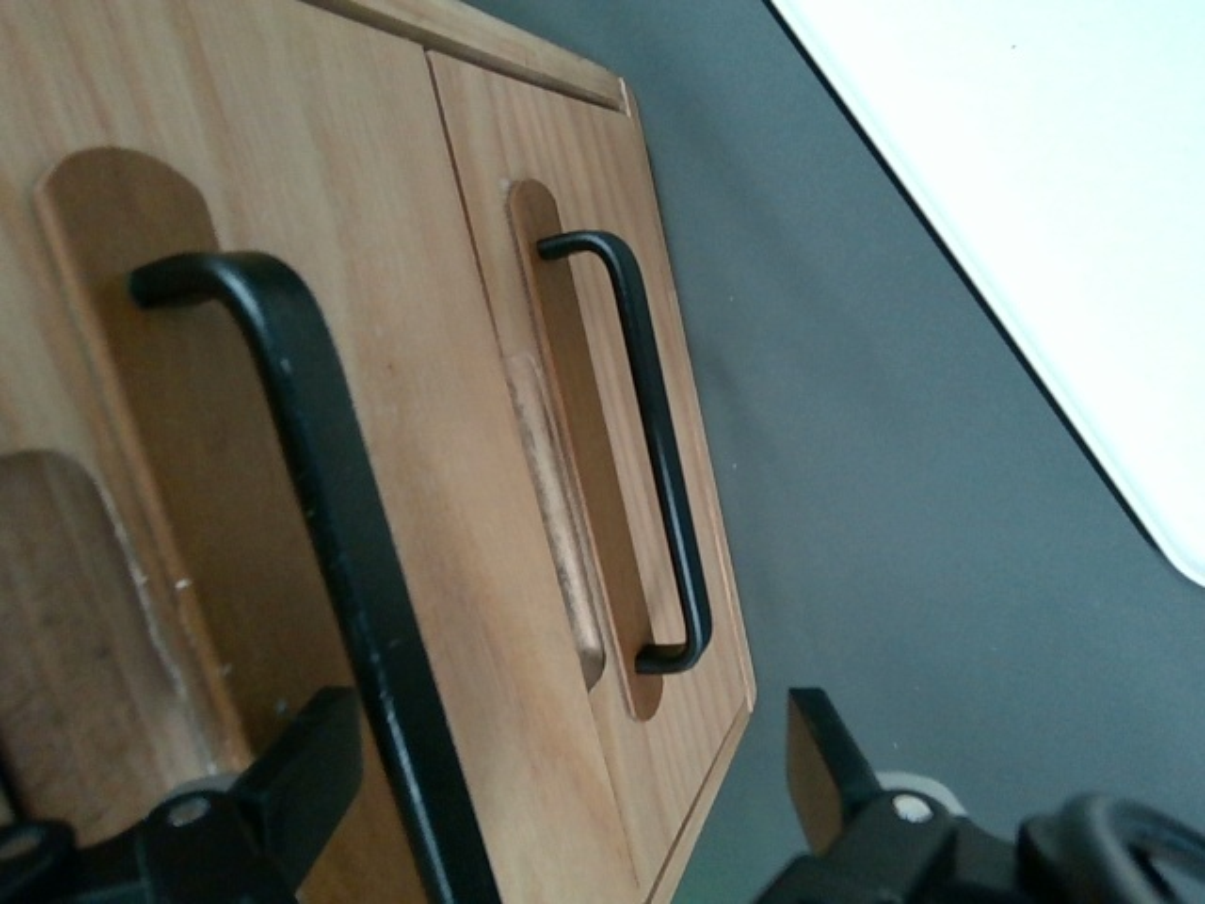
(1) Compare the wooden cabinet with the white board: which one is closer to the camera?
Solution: the wooden cabinet
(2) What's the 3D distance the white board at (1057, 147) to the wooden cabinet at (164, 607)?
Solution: 0.342 metres
